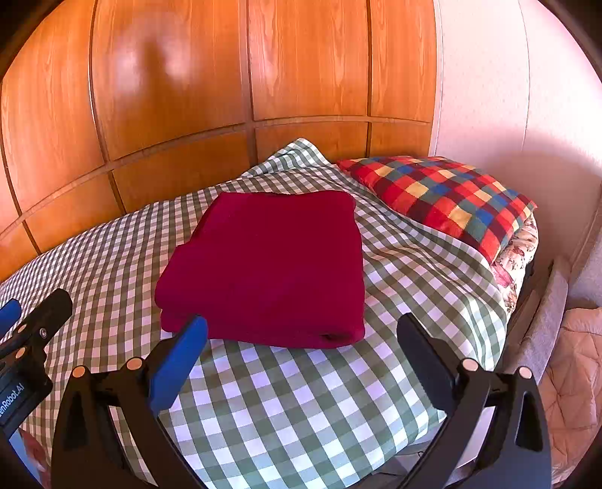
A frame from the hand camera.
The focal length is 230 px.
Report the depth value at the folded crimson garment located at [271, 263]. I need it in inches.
8.4 in
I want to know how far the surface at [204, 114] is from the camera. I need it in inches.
16.3 in
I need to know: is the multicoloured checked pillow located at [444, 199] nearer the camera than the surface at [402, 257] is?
No
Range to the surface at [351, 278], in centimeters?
20.2 cm
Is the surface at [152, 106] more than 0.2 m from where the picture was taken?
Yes
